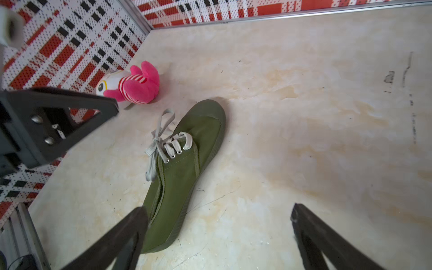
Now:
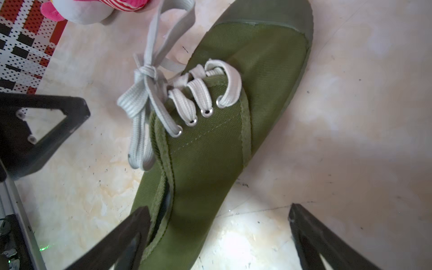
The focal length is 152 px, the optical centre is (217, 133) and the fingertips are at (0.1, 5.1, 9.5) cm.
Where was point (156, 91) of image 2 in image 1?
[159, 145]
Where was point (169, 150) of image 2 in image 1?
[163, 169]
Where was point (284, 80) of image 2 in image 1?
[212, 138]
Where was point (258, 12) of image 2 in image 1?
[202, 111]
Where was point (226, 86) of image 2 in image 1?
[185, 141]
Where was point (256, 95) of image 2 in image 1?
[200, 144]
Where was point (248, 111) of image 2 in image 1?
[197, 150]
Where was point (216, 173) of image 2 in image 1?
[184, 179]
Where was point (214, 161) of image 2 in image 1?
[182, 173]
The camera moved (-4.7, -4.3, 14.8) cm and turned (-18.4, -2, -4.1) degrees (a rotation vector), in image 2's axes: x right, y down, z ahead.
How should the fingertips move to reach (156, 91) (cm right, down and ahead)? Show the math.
In image 1: (159, 145)
Lens distortion: small
Corrected for the turn = (159, 145) rotated by (18.4, 2, 4.1) degrees = (164, 91)
Shift in x = 164 - 156 = 8 px, too small to triangulate
Depth ≈ 9.7 cm
Right of the camera ≈ -3.9 cm
Down from the camera ≈ -2.5 cm
Offset = (right, down, depth) - fingertips = (-3.9, -2.5, 9.7) - (0.1, 5.1, 9.5) = (-4.0, -7.6, 0.2) cm
If I closed now, would that point be between the fingertips? no
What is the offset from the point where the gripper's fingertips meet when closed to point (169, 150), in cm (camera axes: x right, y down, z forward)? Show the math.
In image 1: (163, 169)
Lens distortion: small, but non-square pixels can throw off triangulation
Depth ≈ 10.0 cm
Right of the camera = (x - centre x) × depth / focal length = (169 - 217) × 10.0 / 152 = -3.2 cm
Down from the camera = (y - centre y) × depth / focal length = (150 - 133) × 10.0 / 152 = 1.1 cm
Offset = (right, down, depth) - fingertips = (-3.2, 1.1, 10.0) - (0.1, 5.1, 9.5) = (-3.3, -4.0, 0.5) cm
If I closed now, would that point be between the fingertips? no
